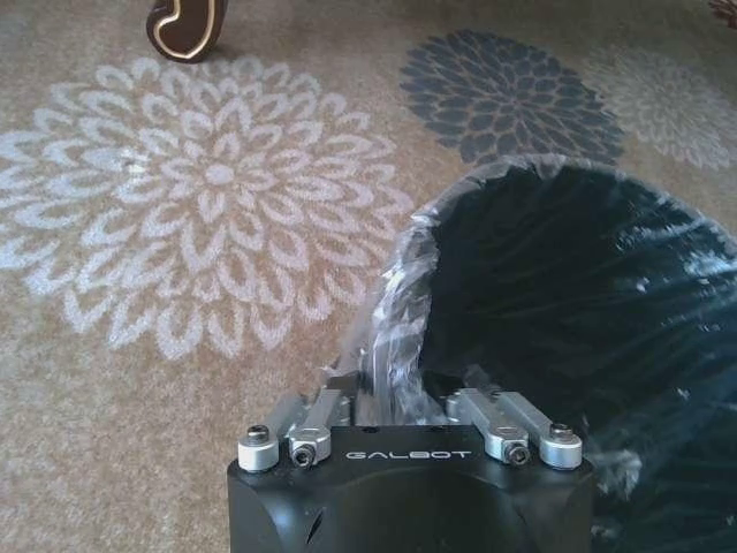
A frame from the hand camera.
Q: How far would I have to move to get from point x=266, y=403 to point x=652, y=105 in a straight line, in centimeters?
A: 84.7 centimeters or so.
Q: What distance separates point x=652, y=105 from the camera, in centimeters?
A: I'd say 81.6 centimeters.
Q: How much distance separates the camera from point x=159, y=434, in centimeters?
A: Approximately 37.2 centimeters.
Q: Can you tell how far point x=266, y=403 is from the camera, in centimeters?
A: 40.5 centimeters from the camera.
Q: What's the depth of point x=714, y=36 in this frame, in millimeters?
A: Depth: 1028 millimeters.
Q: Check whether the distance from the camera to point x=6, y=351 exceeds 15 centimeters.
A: yes
